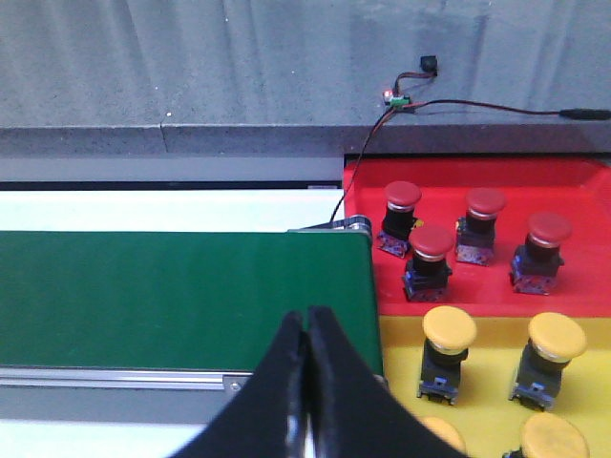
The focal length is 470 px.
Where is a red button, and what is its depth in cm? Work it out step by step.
Pixel: (402, 193)
Edges: (386, 194), (421, 194)
Size in pixels = 421 - 386 = 35 px
Actual size ≈ 3.4 cm
Depth = focal length × actual size / size in pixels = 470 × 3.4 / 35 = 45.7 cm
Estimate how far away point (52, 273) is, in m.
0.403
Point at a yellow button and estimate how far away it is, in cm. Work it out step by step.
Pixel: (548, 436)
Edges: (521, 435), (582, 435)
Size in pixels = 582 - 521 = 61 px
Actual size ≈ 3.5 cm
Depth = focal length × actual size / size in pixels = 470 × 3.5 / 61 = 27.0 cm
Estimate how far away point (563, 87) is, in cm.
61.6
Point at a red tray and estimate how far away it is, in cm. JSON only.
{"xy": [571, 186], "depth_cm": 59.3}
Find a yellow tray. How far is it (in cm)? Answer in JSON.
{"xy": [489, 420], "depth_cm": 36.3}
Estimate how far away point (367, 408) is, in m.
0.072
